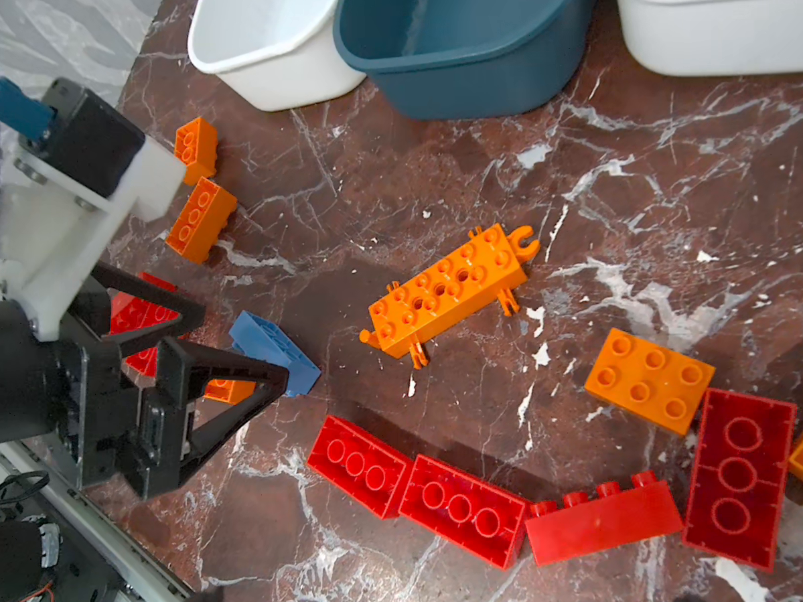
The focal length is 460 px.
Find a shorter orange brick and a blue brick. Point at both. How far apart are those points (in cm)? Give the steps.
Shorter orange brick: pixel (201, 221), depth ≈ 38.4 cm
Blue brick: pixel (260, 341), depth ≈ 30.8 cm
Difference across the image ≈ 12.5 cm
Depth difference = 38.4 − 30.8 = 7.6 cm
Straight-line distance = √(difference across the image² + depth difference²) = √(12.5² + 7.6²) = 14.6 cm
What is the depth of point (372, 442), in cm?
26.3
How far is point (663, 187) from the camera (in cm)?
25.1
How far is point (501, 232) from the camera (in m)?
0.264
